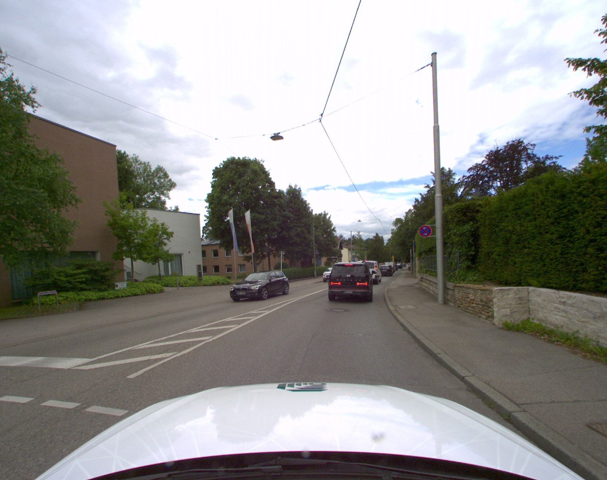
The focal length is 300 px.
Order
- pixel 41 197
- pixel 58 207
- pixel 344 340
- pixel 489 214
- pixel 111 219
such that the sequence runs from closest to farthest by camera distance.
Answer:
pixel 344 340 → pixel 489 214 → pixel 41 197 → pixel 58 207 → pixel 111 219

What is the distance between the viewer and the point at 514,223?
7572 millimetres

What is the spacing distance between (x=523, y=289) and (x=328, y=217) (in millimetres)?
46668

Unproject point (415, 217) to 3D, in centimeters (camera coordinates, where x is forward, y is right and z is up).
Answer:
(3326, 1214, 233)

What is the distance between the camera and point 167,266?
1171 inches

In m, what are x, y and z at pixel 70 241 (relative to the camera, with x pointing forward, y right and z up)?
(11.66, -9.17, -0.06)

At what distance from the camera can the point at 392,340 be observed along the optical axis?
614 centimetres

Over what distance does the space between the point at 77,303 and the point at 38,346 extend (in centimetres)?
991

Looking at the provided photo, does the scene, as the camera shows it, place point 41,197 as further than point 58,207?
No

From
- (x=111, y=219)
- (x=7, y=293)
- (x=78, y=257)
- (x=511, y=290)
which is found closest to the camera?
(x=511, y=290)

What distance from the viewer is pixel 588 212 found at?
561 centimetres

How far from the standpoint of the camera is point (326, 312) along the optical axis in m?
10.00

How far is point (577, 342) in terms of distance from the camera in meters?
4.82

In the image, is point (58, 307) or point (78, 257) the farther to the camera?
point (78, 257)

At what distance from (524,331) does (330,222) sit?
148 ft

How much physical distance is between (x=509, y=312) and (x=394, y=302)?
16.4 ft

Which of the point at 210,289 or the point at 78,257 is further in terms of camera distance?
the point at 210,289

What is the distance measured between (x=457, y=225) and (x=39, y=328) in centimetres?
1300

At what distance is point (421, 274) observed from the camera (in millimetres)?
15756

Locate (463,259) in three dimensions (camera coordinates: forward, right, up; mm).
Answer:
(9501, 4999, -640)

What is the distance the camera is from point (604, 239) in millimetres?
5229

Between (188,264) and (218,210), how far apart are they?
21.6 ft

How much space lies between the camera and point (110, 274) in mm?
16847
